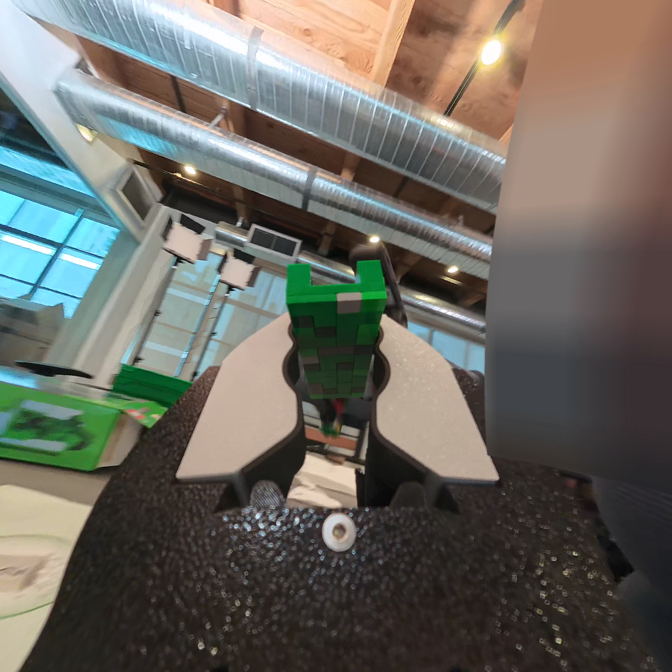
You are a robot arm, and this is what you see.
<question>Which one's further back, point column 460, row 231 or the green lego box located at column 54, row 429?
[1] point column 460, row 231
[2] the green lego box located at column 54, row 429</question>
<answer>1</answer>
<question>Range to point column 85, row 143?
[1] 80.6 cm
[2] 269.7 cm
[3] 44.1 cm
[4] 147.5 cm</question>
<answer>2</answer>
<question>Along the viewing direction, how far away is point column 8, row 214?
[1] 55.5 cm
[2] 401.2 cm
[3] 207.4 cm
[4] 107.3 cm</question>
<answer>2</answer>
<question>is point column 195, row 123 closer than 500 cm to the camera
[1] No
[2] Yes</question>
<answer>2</answer>
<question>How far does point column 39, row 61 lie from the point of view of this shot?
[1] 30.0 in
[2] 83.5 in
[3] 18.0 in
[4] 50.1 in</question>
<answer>2</answer>
